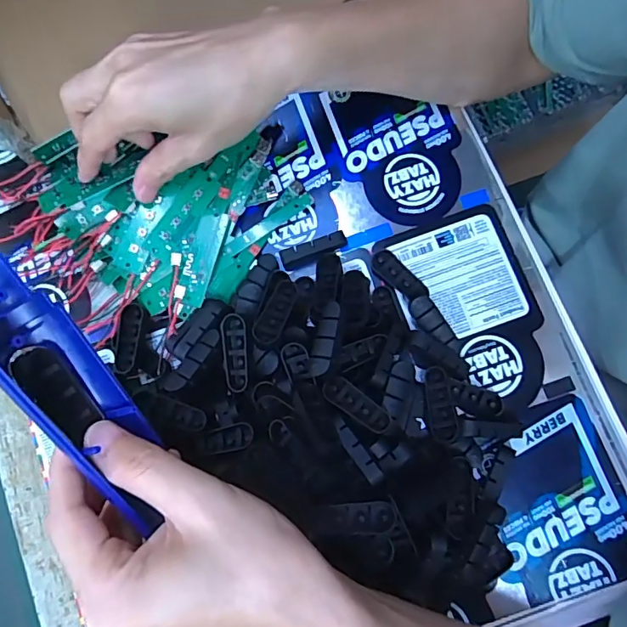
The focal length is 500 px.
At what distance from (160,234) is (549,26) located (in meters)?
0.301

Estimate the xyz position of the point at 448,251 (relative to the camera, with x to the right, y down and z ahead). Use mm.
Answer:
(97, -45, 359)

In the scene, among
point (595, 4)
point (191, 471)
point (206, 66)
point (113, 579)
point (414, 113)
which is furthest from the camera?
point (414, 113)

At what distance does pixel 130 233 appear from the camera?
34.4 cm

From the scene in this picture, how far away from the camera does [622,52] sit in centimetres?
32.1

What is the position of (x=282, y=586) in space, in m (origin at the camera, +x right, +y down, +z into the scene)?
(-0.012, 0.110, 0.200)

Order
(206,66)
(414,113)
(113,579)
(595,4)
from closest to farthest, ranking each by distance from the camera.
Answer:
(113,579) < (206,66) < (595,4) < (414,113)

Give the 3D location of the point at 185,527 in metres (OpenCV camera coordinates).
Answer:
(-0.052, 0.087, 0.202)

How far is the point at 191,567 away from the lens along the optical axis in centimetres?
19.4

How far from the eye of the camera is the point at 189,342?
1.068ft

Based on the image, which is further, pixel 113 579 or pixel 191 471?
pixel 191 471

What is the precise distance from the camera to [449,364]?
0.327 metres

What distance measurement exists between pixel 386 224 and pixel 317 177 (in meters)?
0.063

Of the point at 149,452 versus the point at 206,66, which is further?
the point at 206,66

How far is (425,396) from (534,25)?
0.268 m

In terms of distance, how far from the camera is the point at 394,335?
0.326 meters

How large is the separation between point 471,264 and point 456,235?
0.94 inches

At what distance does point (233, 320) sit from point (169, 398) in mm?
64

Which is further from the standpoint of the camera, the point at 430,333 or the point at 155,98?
the point at 430,333

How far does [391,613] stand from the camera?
0.230 m

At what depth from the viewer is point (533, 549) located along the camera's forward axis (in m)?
0.321

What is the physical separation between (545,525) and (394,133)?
0.959 ft

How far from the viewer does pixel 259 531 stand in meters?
0.206
